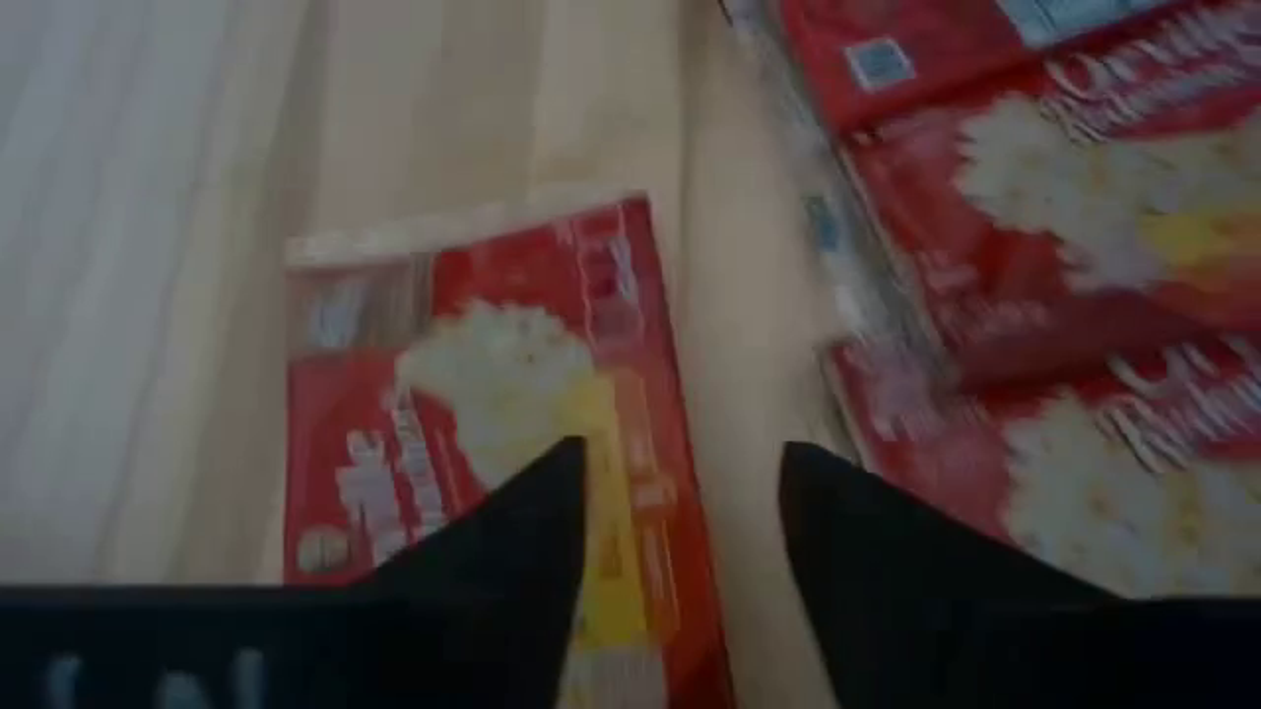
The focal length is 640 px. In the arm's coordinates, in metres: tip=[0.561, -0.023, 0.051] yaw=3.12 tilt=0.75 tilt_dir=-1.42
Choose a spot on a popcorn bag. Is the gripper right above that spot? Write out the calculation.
Popcorn bag: at (1096, 465)
Spot straight below the gripper: (708, 507)
Gap right in the image ~ 0.074 m
Gap up in the image ~ 0.002 m
Image right, in the arm's axes = (cos(yaw), sin(yaw)) = (cos(3.12), sin(3.12)) = (-1.000, 0.022)
Image up, in the arm's axes = (-sin(yaw), cos(yaw)) = (-0.022, -1.000)
Move = gap right * image right + gap up * image up = 0.074 * (-1.000, 0.022) + 0.002 * (-0.022, -1.000) = (-0.074, 0.000) m
New position = tip + move = (0.561, -0.023) + (-0.074, 0.000) = (0.487, -0.023) m
Length of the move = sqrt((-0.074)**2 + 0.000**2) = 0.074 m
Lined up (within 0.02 m)? 0.074 >= 0.02, so no
